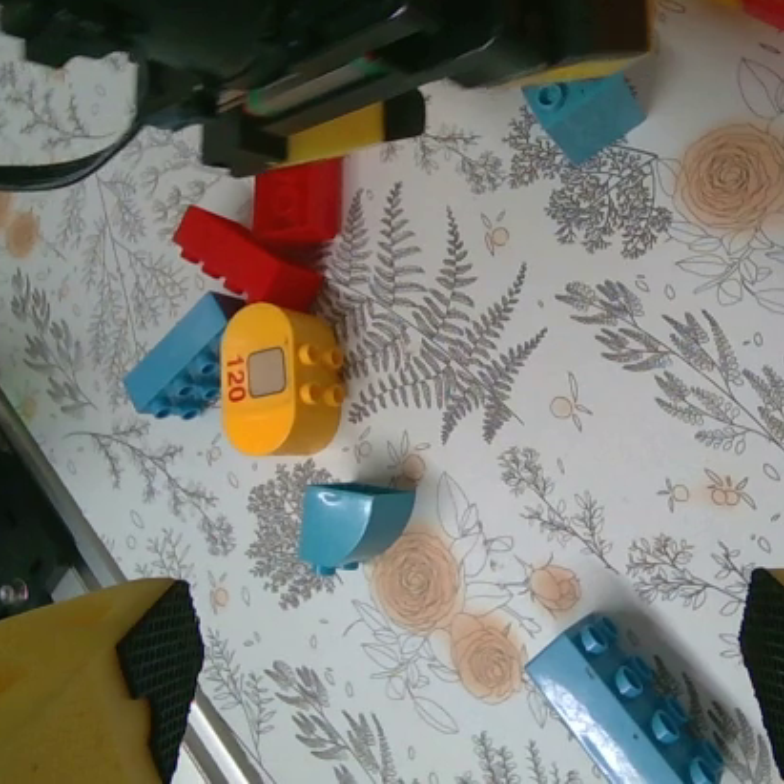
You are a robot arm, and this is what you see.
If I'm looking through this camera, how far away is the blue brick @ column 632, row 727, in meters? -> I'd say 0.222 meters.
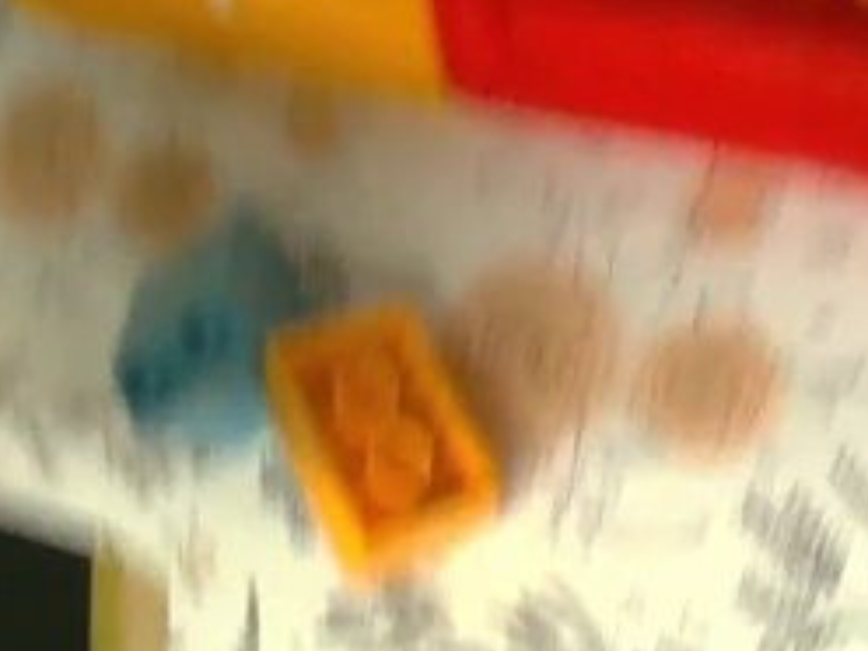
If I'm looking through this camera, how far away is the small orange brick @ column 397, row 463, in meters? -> I'd say 0.276 meters.
